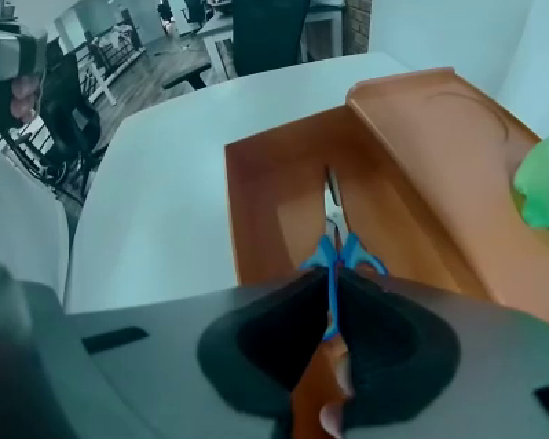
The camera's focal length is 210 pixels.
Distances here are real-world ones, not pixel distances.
The distance of point (277, 153) from point (374, 230) is about 11.5 centimetres.
From the camera's viewpoint, the farther of point (277, 153) and point (315, 43) is point (315, 43).
The estimated depth of point (374, 230) from the camera is 16.2 centimetres.
By my estimate, point (289, 19) is 50.1 centimetres from the camera.
Point (171, 212) has a depth from the camera of 23.8 centimetres.
Relative to the camera, point (454, 17) sits at a depth of 12.1 centimetres.
The picture puts point (300, 105) at a depth of 27.1 centimetres.
